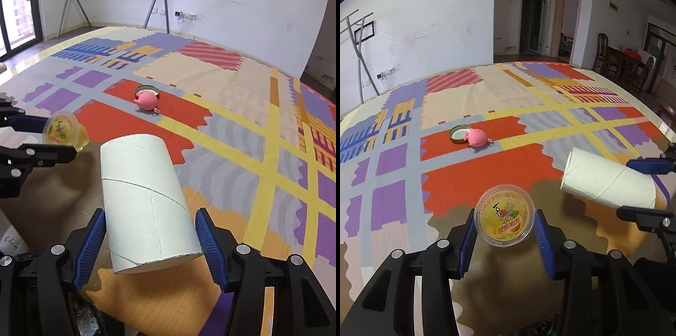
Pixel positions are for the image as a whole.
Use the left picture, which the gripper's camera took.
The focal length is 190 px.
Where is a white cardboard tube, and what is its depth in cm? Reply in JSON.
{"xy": [147, 207], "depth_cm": 10.7}
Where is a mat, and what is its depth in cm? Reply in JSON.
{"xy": [263, 139], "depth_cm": 26.5}
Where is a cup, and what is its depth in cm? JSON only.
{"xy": [65, 134], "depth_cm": 16.3}
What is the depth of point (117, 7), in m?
1.934
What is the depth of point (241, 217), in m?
0.186
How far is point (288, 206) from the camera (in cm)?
19.4
